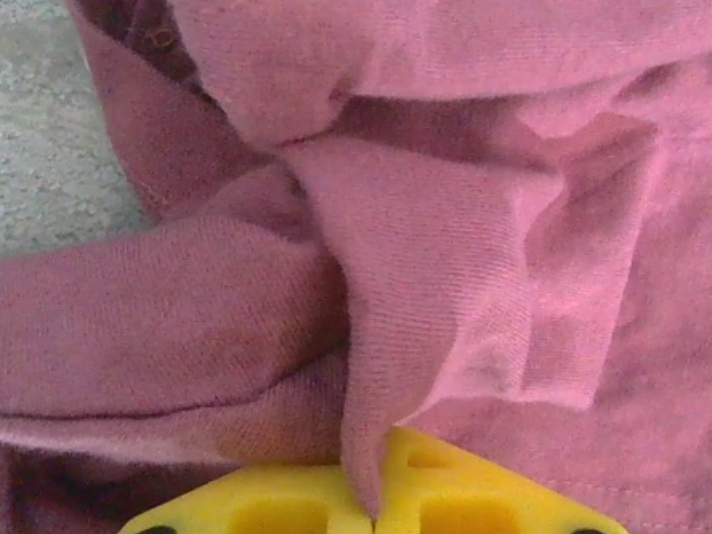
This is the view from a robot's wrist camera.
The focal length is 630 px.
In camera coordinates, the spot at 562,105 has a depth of 4.4 inches.
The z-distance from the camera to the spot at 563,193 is 4.6 inches.
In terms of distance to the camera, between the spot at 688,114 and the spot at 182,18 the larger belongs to the spot at 688,114.
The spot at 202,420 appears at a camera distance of 3.3 inches.
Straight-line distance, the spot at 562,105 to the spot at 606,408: 2.4 inches.
